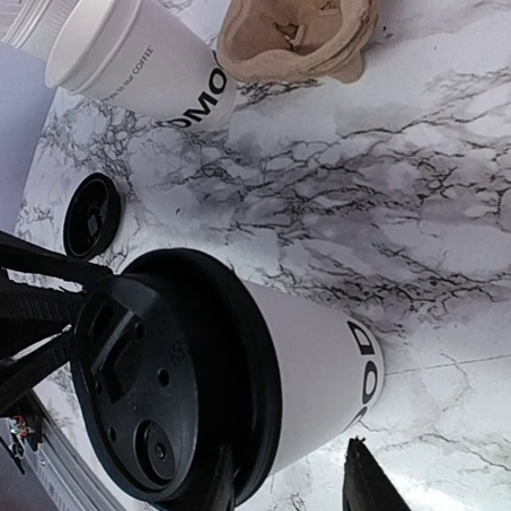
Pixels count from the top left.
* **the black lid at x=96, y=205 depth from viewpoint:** 37.0cm
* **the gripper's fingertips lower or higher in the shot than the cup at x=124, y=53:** Lower
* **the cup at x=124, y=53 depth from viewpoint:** 19.2cm
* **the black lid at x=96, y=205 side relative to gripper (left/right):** Left
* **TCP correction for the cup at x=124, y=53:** Left 9.4cm and up 11.5cm
